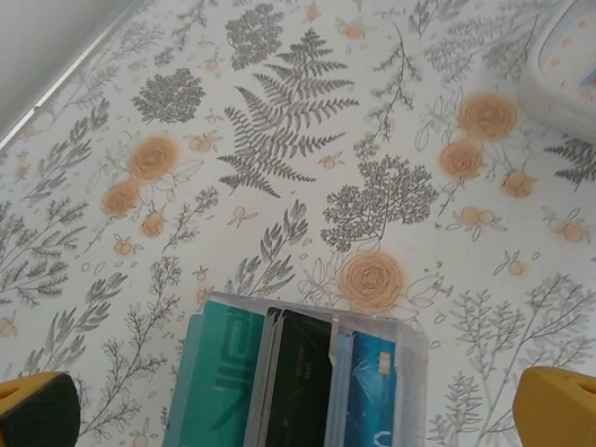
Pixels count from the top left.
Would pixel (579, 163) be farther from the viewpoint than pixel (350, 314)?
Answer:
Yes.
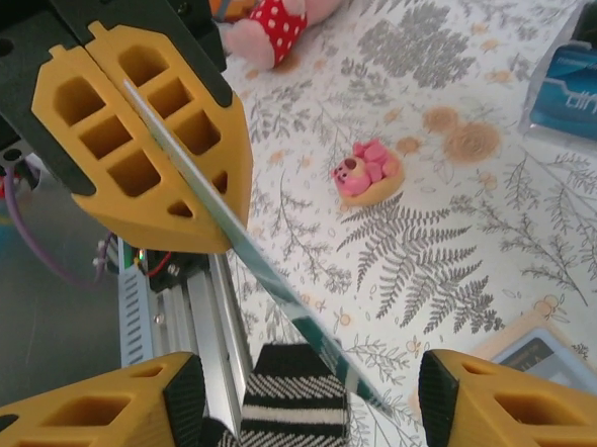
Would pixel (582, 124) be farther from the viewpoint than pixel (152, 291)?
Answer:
No.
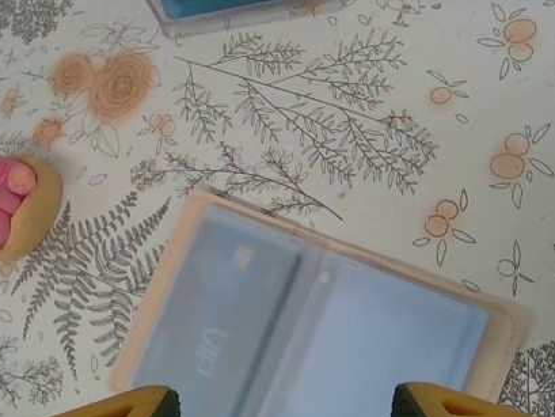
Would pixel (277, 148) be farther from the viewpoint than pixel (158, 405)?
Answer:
Yes.
